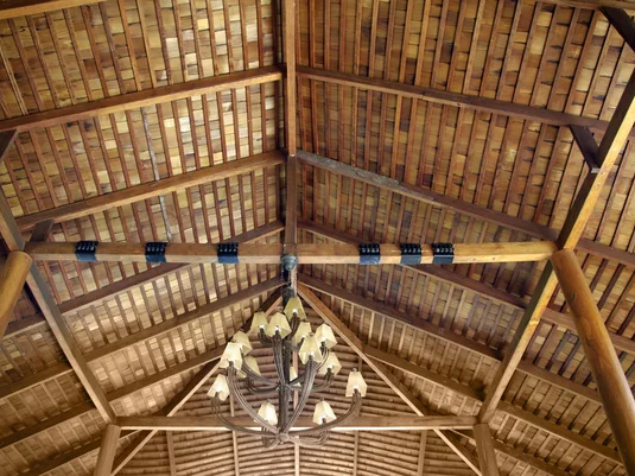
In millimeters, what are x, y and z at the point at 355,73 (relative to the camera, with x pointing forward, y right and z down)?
(7620, 451, -1962)

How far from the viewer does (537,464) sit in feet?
33.0

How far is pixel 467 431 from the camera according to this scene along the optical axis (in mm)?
10330

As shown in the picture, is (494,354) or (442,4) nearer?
(442,4)

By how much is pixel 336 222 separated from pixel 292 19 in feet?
11.6

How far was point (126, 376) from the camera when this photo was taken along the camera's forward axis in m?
10.2

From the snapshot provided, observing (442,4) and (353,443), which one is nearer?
(442,4)

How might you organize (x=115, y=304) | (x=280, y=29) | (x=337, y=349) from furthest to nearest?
(x=337, y=349) > (x=115, y=304) > (x=280, y=29)

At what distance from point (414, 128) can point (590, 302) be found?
2809 millimetres

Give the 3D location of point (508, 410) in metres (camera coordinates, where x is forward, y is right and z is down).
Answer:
(9.73, 2.89, 2.60)

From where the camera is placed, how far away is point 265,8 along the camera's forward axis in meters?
7.33

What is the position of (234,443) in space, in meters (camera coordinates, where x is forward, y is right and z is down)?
(12.05, -1.57, 3.88)

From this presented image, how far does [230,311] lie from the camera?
1058 centimetres

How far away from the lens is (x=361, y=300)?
1020 centimetres

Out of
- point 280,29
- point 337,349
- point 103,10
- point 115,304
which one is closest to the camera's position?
point 103,10

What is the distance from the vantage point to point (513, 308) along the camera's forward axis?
28.3ft

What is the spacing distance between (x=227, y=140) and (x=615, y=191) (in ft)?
15.2

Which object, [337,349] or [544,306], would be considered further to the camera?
[337,349]

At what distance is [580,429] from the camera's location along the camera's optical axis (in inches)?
367

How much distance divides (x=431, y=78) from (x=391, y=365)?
524 cm

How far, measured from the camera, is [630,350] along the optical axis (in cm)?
767

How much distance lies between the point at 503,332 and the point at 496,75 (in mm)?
3963

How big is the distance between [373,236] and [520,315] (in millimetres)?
2287
